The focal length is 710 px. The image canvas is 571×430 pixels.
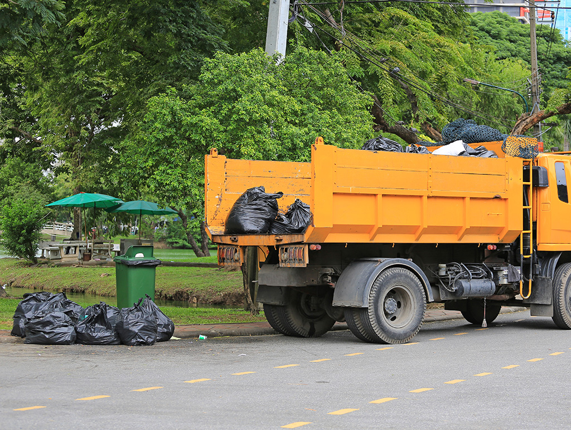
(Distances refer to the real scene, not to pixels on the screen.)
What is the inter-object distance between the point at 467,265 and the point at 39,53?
11.0 meters

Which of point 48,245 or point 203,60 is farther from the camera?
point 48,245

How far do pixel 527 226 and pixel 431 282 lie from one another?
1.81 metres

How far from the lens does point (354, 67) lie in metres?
15.8

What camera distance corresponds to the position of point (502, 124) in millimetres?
29328

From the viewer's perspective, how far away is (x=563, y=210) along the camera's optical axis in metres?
11.1

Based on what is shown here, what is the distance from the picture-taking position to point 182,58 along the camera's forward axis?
13523 mm

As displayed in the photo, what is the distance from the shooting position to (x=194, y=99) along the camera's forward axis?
12.1 meters

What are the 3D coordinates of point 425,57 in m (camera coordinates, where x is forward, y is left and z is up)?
(17.41, -3.41, 3.86)

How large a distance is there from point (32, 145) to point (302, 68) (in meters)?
18.6

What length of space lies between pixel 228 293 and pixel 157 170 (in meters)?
7.50

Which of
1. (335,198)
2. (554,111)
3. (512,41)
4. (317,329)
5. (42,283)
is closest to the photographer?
(335,198)

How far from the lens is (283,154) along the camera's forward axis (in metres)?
11.7

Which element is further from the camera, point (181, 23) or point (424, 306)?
point (181, 23)

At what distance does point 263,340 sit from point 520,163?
15.1ft

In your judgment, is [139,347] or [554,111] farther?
[554,111]

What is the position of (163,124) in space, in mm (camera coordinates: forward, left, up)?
(11766, 2022, 1497)

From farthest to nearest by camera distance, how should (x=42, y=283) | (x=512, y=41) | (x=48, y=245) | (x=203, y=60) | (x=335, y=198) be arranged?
(x=512, y=41)
(x=48, y=245)
(x=42, y=283)
(x=203, y=60)
(x=335, y=198)

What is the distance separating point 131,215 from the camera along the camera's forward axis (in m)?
37.3

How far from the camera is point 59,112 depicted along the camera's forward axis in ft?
63.0

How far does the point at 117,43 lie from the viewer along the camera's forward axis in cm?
1566

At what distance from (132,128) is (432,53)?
7561 millimetres

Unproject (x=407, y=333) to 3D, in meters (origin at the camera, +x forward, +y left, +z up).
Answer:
(9.52, -1.63, -1.58)
